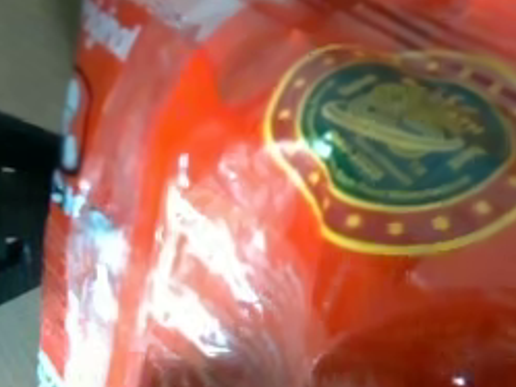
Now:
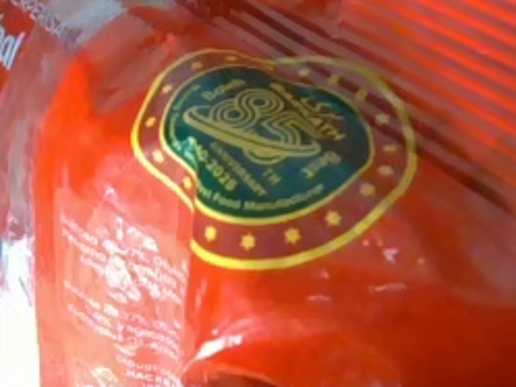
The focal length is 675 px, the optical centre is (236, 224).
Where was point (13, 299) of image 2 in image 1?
[102, 287]
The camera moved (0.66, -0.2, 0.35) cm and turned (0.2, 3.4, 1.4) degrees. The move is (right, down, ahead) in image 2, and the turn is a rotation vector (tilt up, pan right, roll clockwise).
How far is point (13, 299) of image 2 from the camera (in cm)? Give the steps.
In image 1: (102, 287)
Lens distortion: small
Without the rotation = (102, 287) rotated by (-0.2, -3.4, -1.4) degrees = (61, 294)
Parallax in x = 61 - 13 = 48 px
Pixels from centre = 61 - 236 = -175 px
Depth = (focal length * move right - pixels from centre * move ahead) / parallax = (675 * 0.66 - (-175) * 0.35) / 48 = (445.5 - (-61.25)) / 48 = 506.75 / 48 = 10.6 cm
